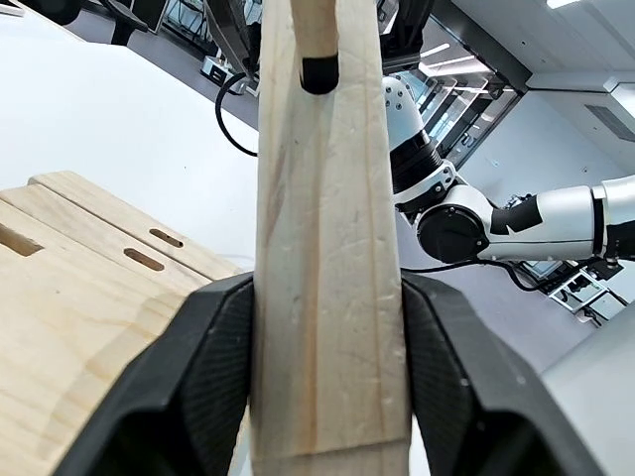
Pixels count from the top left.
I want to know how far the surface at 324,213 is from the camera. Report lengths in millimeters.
87 millimeters
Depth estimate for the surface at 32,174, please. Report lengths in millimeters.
265 millimeters
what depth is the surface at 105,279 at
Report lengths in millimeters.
208 millimeters
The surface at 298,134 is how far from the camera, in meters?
0.095 meters
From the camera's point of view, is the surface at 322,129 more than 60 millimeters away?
Yes
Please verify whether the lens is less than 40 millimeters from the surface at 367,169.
No
